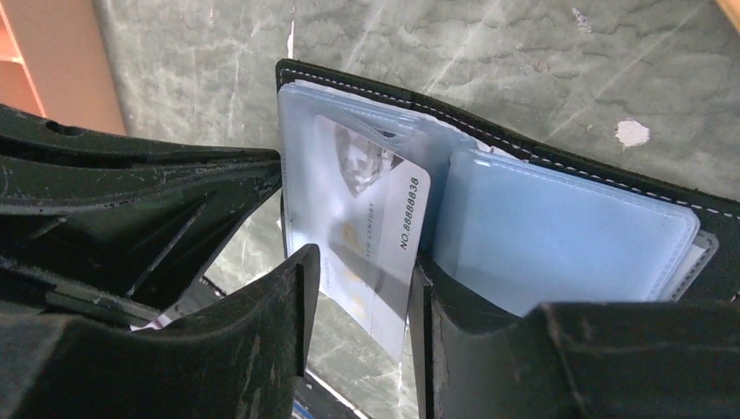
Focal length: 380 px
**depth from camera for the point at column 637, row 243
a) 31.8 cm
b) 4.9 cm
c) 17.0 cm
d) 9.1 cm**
d) 9.1 cm

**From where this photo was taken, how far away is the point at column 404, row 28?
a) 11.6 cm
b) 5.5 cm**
a) 11.6 cm

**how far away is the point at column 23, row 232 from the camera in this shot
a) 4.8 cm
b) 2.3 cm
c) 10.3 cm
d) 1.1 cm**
c) 10.3 cm

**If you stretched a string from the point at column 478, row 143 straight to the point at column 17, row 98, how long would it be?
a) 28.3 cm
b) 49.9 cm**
a) 28.3 cm

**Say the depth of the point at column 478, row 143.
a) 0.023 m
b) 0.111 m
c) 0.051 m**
b) 0.111 m

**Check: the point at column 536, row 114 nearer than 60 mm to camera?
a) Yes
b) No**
b) No

